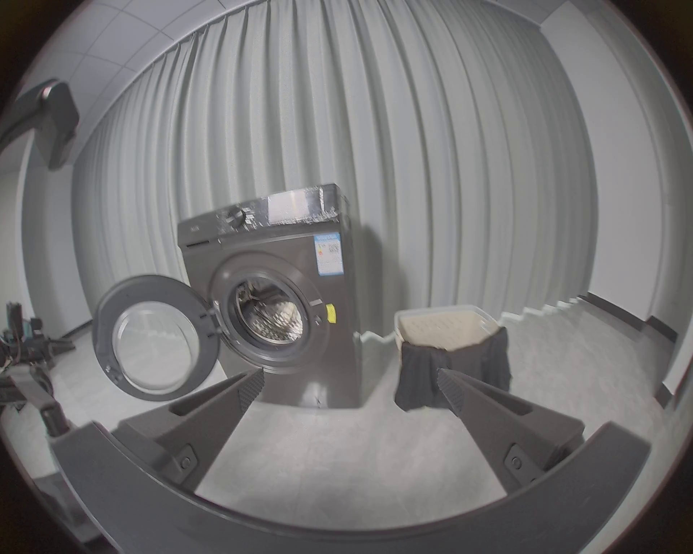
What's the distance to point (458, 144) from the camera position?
87.3 cm
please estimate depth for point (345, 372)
62.0 cm
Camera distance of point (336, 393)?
65.7 cm
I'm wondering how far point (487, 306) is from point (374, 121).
137.0 cm
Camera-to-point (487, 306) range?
111.9 cm
